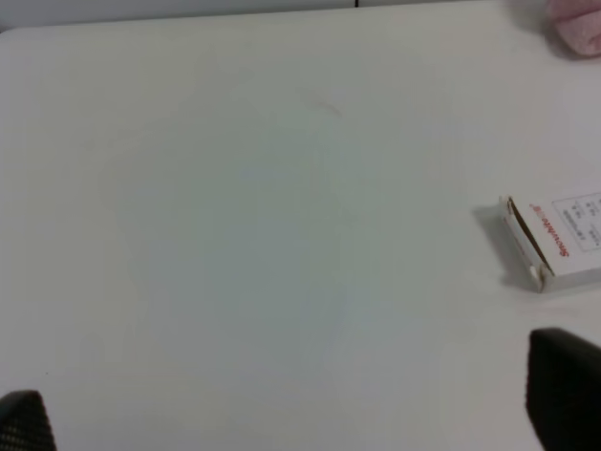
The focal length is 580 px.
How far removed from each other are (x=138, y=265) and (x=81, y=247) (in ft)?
0.168

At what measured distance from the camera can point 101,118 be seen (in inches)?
22.25

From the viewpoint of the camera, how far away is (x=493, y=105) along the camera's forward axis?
54.5cm

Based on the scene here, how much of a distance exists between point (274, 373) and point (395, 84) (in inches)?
12.68

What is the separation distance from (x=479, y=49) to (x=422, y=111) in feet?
0.381

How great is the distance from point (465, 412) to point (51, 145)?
1.390ft

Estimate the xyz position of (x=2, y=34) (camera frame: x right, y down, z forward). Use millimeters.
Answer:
(-338, -216, 666)

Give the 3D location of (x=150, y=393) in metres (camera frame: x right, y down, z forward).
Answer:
(-0.098, 0.110, 0.384)

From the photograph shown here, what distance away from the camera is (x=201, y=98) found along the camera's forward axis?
0.579m

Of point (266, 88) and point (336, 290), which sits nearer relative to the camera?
point (336, 290)

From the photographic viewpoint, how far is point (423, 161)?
506 millimetres

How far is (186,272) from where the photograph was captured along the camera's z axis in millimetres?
445

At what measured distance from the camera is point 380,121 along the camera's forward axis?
541 millimetres

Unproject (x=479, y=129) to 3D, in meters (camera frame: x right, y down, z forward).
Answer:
(0.162, -0.087, 0.527)

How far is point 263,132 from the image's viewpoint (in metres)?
0.543

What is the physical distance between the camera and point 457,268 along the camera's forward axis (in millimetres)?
435

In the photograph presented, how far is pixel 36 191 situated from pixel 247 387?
10.44 inches

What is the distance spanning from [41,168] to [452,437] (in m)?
0.406

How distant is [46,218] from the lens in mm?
485

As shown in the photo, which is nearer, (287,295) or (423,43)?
(287,295)

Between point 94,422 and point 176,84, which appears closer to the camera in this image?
point 94,422
